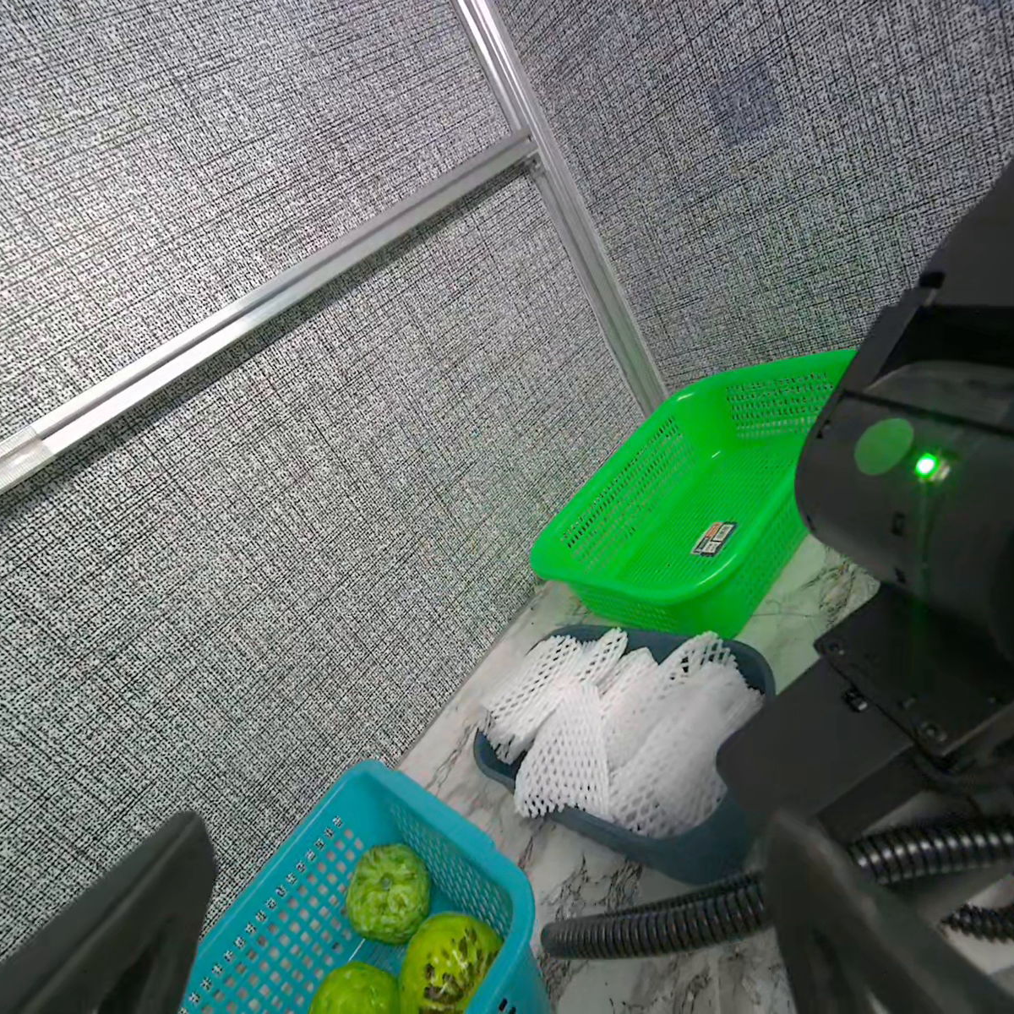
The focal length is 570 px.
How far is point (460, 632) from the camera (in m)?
0.749
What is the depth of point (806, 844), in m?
0.083
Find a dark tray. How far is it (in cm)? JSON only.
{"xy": [705, 853], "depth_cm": 34.5}
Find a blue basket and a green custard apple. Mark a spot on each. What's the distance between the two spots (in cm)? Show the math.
Blue basket: at (266, 956), depth ≈ 45.0 cm
Green custard apple: at (390, 889), depth ≈ 43.6 cm
Difference across the image ≈ 11.7 cm
Depth difference = 45.0 - 43.6 = 1.4 cm
Straight-line distance = sqrt(difference across the image^2 + depth difference^2) = sqrt(11.7^2 + 1.4^2) = 11.8 cm
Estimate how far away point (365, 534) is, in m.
0.678
